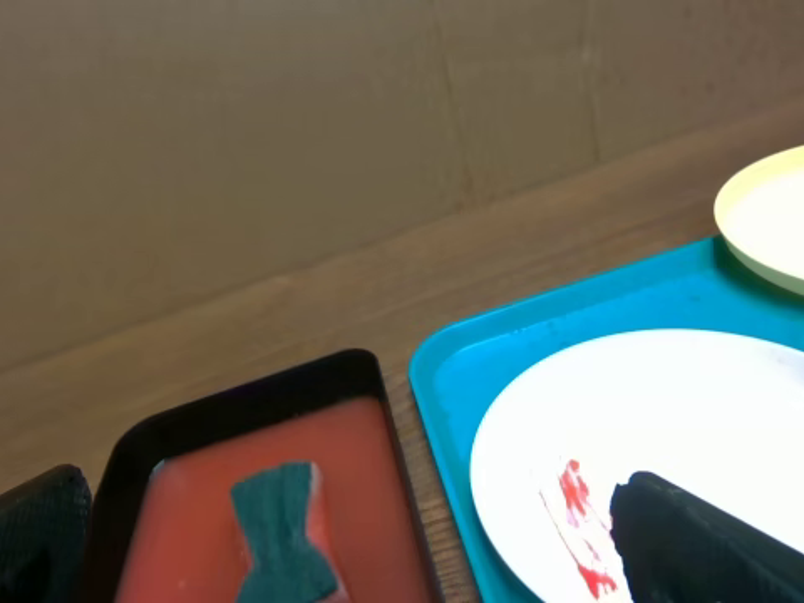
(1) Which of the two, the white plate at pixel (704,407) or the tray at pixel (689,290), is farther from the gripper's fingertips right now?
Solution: the tray
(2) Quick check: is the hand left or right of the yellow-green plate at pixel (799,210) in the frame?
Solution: left
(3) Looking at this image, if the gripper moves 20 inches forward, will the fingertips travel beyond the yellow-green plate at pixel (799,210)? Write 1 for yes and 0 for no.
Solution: 1
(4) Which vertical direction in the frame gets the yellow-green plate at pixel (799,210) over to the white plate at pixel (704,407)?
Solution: down
